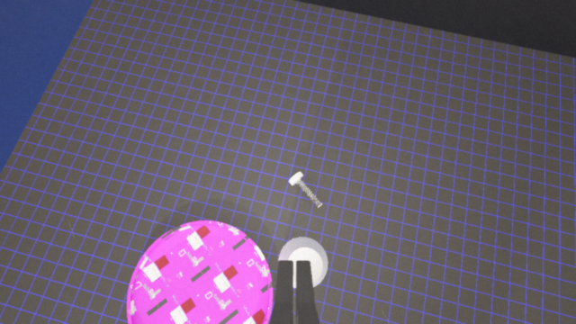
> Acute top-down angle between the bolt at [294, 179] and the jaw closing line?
49°.
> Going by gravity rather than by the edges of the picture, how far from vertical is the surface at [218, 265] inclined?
90°.
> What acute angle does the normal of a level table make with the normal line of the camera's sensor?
15°.
